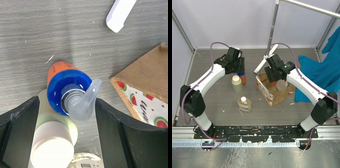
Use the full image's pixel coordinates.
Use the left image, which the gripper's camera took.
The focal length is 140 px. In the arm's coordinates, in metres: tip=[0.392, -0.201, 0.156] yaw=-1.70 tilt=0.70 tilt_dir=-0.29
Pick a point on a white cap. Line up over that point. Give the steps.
White cap: pixel (53, 143)
Where the gripper would land: (66, 100)
Offset right in the picture ~ -0.015 m
Offset up in the picture ~ -0.040 m
Picture right, in the arm's axes = (cos(yaw), sin(yaw)) = (cos(-1.70), sin(-1.70)) = (-0.129, -0.992)
Picture up, in the arm's axes = (-sin(yaw), cos(yaw)) = (0.992, -0.129)
Move = offset right * picture right + offset up * picture up = -0.015 * (-0.129, -0.992) + (-0.040) * (0.992, -0.129) = (-0.038, 0.020) m
Goal = tip + move = (0.392, -0.201) + (-0.038, 0.020) = (0.354, -0.181) m
Distance to move = sqrt((-0.038)**2 + 0.020**2) = 0.043 m
Lined up before moving (within 0.02 m)? 0.043 >= 0.02, so no
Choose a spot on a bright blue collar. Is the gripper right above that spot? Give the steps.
Bright blue collar: pixel (59, 75)
Where the gripper would land: (66, 100)
Offset right in the picture ~ -0.006 m
Offset up in the picture ~ 0.026 m
Picture right, in the arm's axes = (cos(yaw), sin(yaw)) = (cos(-1.70), sin(-1.70)) = (-0.129, -0.992)
Picture up, in the arm's axes = (-sin(yaw), cos(yaw)) = (0.992, -0.129)
Move = offset right * picture right + offset up * picture up = -0.006 * (-0.129, -0.992) + 0.026 * (0.992, -0.129) = (0.027, 0.003) m
Goal = tip + move = (0.392, -0.201) + (0.027, 0.003) = (0.419, -0.198) m
Distance to move = sqrt(0.027**2 + 0.003**2) = 0.027 m
Lined up (within 0.02 m)? 0.027 >= 0.02, so no
